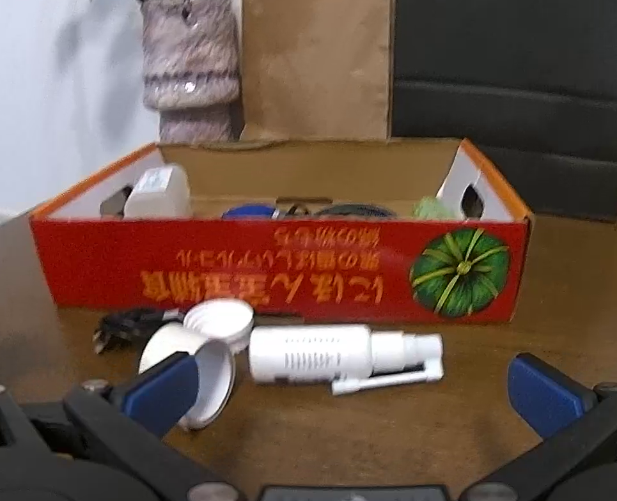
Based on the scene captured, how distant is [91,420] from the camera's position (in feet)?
0.248

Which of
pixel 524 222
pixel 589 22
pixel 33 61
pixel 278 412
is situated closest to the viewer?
pixel 278 412

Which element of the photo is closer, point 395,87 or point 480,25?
point 480,25

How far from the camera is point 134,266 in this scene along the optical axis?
0.963ft

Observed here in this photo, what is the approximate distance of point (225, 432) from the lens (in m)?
0.212

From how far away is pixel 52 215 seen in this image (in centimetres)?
31.3

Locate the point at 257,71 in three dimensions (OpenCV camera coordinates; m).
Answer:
(-0.069, -0.232, 0.585)

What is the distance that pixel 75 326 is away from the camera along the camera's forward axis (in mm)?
297

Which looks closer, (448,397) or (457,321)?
(448,397)

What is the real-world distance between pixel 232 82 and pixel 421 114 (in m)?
0.261

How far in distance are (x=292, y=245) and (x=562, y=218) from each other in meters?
0.324

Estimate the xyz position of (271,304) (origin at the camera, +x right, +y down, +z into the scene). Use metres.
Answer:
(-0.023, 0.033, 0.293)

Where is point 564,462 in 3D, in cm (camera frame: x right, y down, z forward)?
(3.8, 3.3, 6.0)

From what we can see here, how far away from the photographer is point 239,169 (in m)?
0.498

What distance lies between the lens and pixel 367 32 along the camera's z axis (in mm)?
507

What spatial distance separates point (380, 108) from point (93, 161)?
582mm

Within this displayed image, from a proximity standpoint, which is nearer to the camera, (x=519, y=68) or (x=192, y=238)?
(x=192, y=238)

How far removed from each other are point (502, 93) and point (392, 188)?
15.2 centimetres

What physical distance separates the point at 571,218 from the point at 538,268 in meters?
0.142

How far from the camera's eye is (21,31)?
788mm

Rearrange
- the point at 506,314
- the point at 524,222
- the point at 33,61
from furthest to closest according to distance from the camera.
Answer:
the point at 33,61 > the point at 506,314 > the point at 524,222

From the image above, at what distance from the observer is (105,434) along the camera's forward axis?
0.071 meters

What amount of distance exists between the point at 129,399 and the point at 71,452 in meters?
0.019
